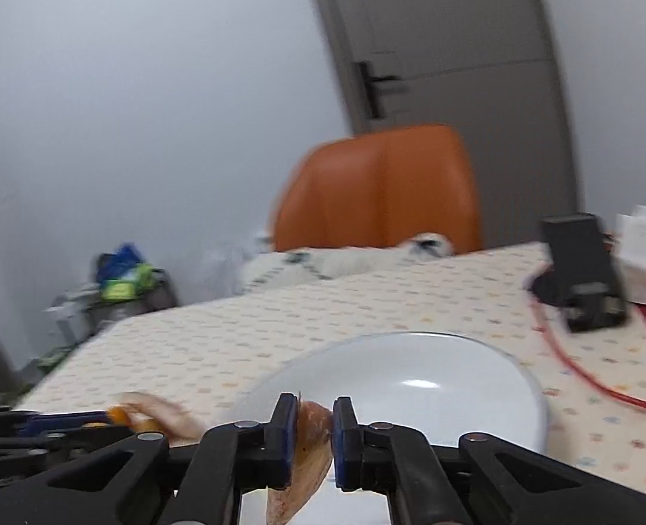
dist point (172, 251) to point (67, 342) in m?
0.81
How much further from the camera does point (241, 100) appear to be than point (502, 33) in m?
0.28
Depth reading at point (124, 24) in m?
1.68
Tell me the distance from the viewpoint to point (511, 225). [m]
1.73
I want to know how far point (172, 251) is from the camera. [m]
2.03
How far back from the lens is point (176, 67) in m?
1.72
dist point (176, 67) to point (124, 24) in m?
0.37
